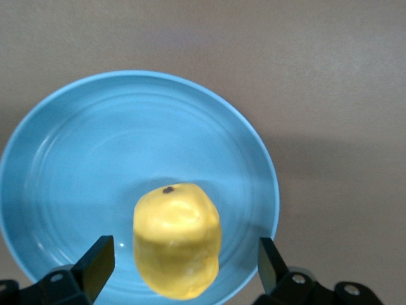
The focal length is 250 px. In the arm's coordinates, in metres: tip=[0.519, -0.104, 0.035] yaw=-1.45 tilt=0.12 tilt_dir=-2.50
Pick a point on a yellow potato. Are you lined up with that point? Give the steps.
Yellow potato: at (178, 240)
Spot straight below the gripper: (188, 242)
Offset right in the image ≈ -0.005 m
Offset up in the image ≈ 0.006 m
Image right, in the arm's axes = (cos(yaw), sin(yaw)) = (cos(-1.45), sin(-1.45)) = (0.121, -0.993)
Image up, in the arm's axes = (-sin(yaw), cos(yaw)) = (0.993, 0.121)
Move = offset right × image right + offset up × image up = -0.005 × (0.121, -0.993) + 0.006 × (0.993, 0.121) = (0.005, 0.006) m
New position = tip + move = (0.519, -0.104) + (0.005, 0.006) = (0.524, -0.098) m
Length of the move = √(0.005² + 0.006²) = 0.008 m
Lined up (within 0.02 m)? 0.008 < 0.02, so yes
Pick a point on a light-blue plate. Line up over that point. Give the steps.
Light-blue plate: at (77, 146)
Spot straight below the gripper: (188, 242)
Offset right in the image ≈ -0.080 m
Offset up in the image ≈ 0.060 m
Image right, in the arm's axes = (cos(yaw), sin(yaw)) = (cos(-1.45), sin(-1.45)) = (0.121, -0.993)
Image up, in the arm's axes = (-sin(yaw), cos(yaw)) = (0.993, 0.121)
Move = offset right × image right + offset up × image up = -0.080 × (0.121, -0.993) + 0.060 × (0.993, 0.121) = (0.050, 0.087) m
New position = tip + move = (0.519, -0.104) + (0.050, 0.087) = (0.569, -0.017) m
Length of the move = √(0.050² + 0.087²) = 0.100 m
Lined up before the move (within 0.02 m)? 0.100 ≥ 0.02, so no
